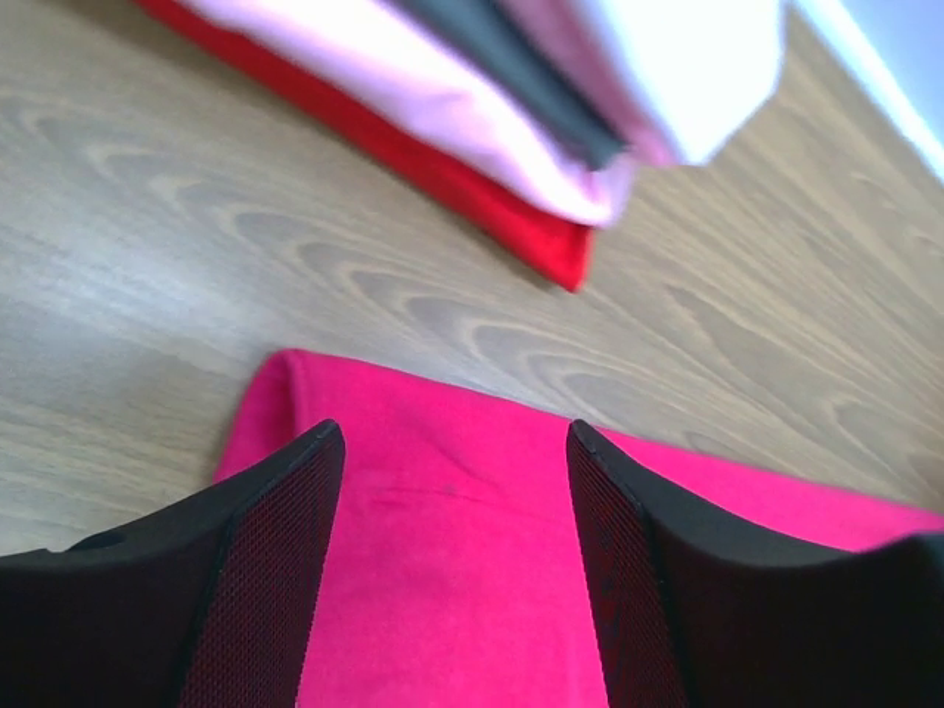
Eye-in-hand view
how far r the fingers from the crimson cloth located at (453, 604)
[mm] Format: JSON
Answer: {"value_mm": 143}
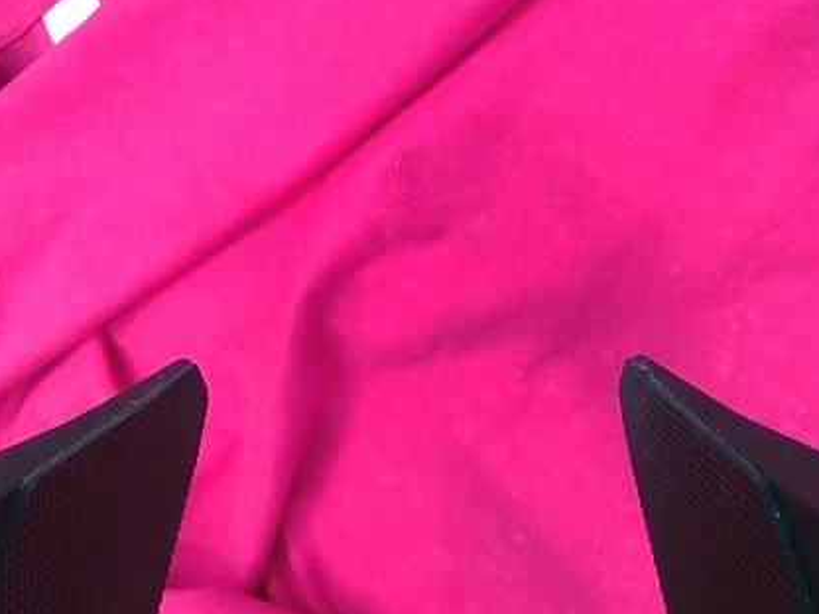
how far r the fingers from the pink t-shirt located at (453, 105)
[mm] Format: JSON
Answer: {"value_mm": 136}
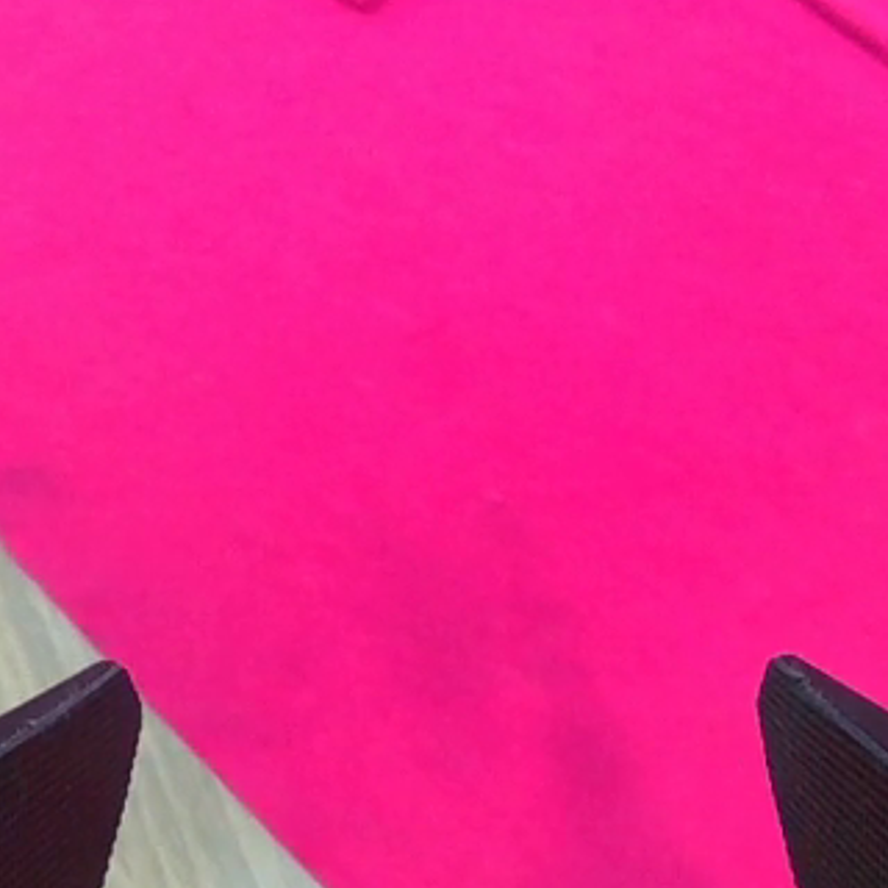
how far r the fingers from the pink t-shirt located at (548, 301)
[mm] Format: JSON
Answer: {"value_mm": 183}
